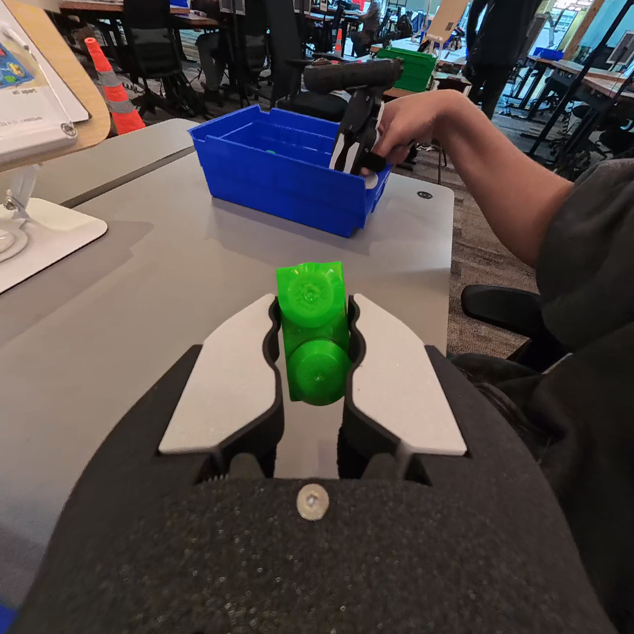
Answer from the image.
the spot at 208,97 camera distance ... 331 cm
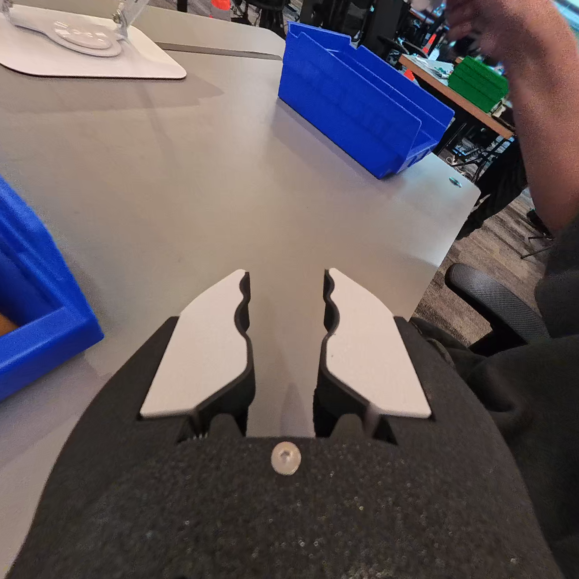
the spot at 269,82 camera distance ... 50 cm
